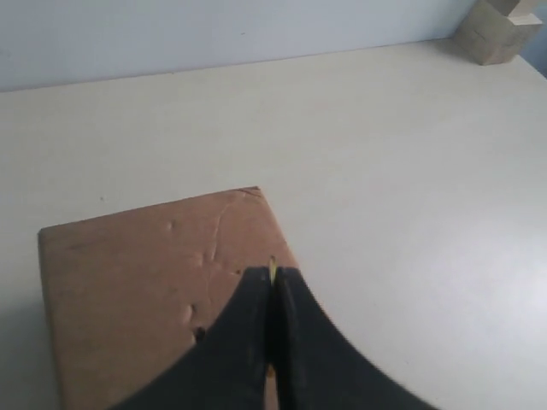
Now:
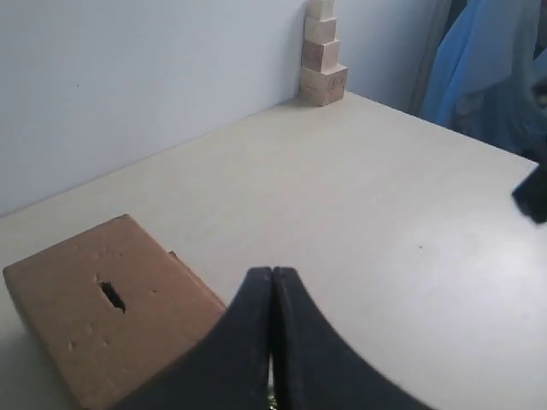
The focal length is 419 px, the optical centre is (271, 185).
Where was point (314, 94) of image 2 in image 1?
[479, 44]
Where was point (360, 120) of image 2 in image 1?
[530, 106]
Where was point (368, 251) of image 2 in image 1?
[528, 343]
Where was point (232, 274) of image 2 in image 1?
hidden
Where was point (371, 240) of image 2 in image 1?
[533, 323]
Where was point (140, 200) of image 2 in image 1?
[212, 132]
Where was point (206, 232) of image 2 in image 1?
[295, 223]
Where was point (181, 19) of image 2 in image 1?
out of view
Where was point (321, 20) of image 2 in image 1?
out of view
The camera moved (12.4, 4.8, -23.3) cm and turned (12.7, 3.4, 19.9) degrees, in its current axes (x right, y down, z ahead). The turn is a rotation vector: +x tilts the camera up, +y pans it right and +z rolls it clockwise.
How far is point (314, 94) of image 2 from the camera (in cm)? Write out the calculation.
In image 1: (479, 44)
Lens distortion: small
Corrected for the turn = (479, 44) rotated by (-12.7, -3.4, -19.9) degrees = (398, 90)
Shift in x = 398 − 314 = 84 px
Pixels from centre = 398 − 271 = 127 px
Depth = (focal length × move right − pixels from centre × move ahead) ÷ shift = (419 × 12.4 − 127 × (-23.3)) ÷ 84 = (5195.6 − (-2959.1)) ÷ 84 = 8154.7 ÷ 84 = 97.1 cm
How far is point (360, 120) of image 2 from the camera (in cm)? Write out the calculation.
In image 1: (530, 106)
Lens distortion: small
Corrected for the turn = (530, 106) rotated by (-12.7, -3.4, -19.9) degrees = (465, 126)
Shift in x = 465 − 360 = 105 px
Pixels from centre = 465 − 271 = 194 px
Depth = (focal length × move right − pixels from centre × move ahead) ÷ shift = (419 × 12.4 − 194 × (-23.3)) ÷ 105 = (5195.6 − (-4520.2)) ÷ 105 = 9715.8 ÷ 105 = 92.5 cm
